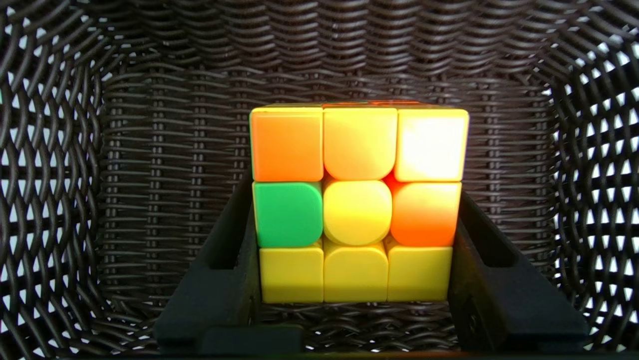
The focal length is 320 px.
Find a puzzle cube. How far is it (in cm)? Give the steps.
Position in the image: (357, 212)
Edges: (323, 213), (391, 213)
Span in the image = 391 − 323 = 68 px
Physical span ≈ 2.0 cm
Distance from the camera = focal length × physical span / span in the image = 320 × 2.0 / 68 = 9.4 cm
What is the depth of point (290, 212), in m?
0.09
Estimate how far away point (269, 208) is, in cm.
9.3
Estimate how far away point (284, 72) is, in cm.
16.3
